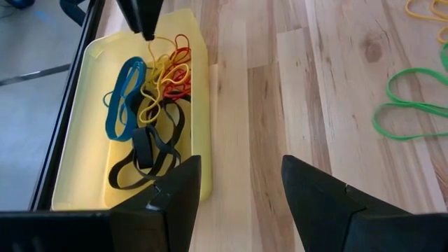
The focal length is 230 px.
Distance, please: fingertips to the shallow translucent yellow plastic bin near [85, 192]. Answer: about 286 millimetres
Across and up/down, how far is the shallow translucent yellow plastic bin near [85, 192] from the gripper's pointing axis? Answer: 200 millimetres left, then 130 millimetres down
